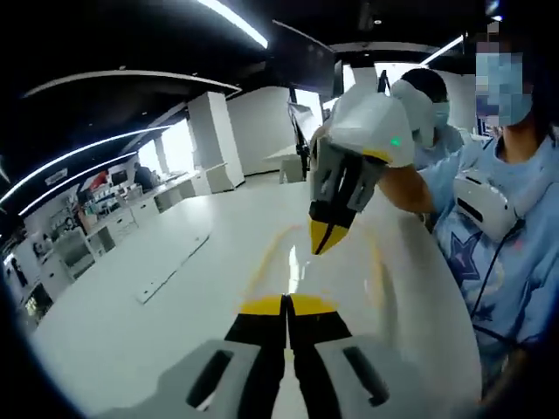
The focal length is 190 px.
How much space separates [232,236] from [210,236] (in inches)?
3.51

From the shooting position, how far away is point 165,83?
95.26 inches

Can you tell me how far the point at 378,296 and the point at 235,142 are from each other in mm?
5347

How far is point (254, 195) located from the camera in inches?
32.01

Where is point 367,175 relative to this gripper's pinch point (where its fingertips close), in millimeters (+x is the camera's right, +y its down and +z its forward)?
(92, -87, 59)

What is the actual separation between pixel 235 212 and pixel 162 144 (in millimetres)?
6400

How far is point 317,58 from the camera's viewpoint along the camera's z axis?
2.618 ft

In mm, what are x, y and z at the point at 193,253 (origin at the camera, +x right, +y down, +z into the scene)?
(-242, 119, 438)

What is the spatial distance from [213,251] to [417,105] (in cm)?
47.5

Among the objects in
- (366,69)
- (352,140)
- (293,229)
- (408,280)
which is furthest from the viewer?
(366,69)

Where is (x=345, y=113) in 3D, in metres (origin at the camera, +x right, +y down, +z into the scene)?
(0.049, -0.077, 0.128)

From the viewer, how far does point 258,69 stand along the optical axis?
3469 millimetres

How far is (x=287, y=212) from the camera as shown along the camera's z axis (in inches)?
21.86

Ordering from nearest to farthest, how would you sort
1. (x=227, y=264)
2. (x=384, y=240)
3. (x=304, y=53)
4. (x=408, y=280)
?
(x=408, y=280) < (x=384, y=240) < (x=227, y=264) < (x=304, y=53)

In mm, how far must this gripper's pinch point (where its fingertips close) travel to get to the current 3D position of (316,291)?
158

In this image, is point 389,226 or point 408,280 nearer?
point 408,280

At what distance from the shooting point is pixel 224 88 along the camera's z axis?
3.924 metres

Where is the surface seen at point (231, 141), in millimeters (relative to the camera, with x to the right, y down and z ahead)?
(-1362, -1741, 4438)

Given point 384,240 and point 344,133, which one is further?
point 384,240

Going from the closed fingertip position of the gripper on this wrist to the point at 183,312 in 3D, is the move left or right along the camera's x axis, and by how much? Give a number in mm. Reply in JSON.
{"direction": "left", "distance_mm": 172}

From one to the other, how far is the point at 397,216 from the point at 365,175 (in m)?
0.282

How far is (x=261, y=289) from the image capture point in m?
0.284

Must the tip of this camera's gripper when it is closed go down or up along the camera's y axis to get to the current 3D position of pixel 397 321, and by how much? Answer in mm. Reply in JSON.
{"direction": "down", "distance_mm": 91}

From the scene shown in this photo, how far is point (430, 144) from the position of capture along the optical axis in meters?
0.114

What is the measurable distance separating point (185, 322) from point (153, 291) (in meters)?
0.150

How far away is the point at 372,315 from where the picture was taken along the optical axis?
189 millimetres

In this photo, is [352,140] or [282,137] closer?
[352,140]
